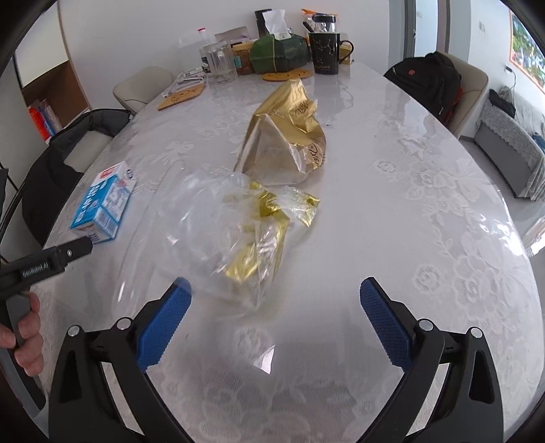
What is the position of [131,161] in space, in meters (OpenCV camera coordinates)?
(-0.271, -0.113, 0.311)

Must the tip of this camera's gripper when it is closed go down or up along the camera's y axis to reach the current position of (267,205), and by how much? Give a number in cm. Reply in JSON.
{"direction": "up", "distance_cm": 4.7}

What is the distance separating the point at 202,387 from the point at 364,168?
0.838 ft

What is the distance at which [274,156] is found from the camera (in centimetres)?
18.1

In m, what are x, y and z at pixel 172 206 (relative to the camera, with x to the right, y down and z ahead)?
(-0.063, -0.010, 0.114)

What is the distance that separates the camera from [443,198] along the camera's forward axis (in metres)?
0.176

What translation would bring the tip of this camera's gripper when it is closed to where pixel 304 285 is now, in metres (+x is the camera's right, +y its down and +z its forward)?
(0.018, 0.009, 0.019)

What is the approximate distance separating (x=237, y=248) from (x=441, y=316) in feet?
0.523

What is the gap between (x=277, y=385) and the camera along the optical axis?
0.351 feet

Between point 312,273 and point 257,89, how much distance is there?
1.469 feet

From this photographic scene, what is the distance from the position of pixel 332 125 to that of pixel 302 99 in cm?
6.2

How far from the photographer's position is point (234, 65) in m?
0.490

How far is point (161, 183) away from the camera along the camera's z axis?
24.8 centimetres

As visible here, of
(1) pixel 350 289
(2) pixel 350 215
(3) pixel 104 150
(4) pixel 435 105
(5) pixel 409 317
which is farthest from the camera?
(4) pixel 435 105

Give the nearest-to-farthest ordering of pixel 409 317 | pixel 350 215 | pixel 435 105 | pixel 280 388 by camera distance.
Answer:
pixel 409 317 → pixel 280 388 → pixel 350 215 → pixel 435 105

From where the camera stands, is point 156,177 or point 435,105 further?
point 435,105

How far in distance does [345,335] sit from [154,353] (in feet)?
0.379

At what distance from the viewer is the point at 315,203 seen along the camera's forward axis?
0.164m

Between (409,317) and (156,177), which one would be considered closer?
(409,317)

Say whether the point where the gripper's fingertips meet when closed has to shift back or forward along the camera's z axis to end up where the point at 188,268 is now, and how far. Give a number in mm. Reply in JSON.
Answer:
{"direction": "back", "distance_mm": 25}

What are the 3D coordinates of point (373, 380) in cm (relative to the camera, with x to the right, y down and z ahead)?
(6.4, 10.4, 9.8)

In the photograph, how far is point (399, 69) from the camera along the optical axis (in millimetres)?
608

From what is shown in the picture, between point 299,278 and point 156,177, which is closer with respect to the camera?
point 299,278

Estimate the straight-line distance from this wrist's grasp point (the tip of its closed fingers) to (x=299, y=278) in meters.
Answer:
0.028

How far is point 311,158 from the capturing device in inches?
7.79

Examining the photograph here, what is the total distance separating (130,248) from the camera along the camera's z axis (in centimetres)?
18.9

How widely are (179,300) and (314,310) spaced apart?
0.090 metres
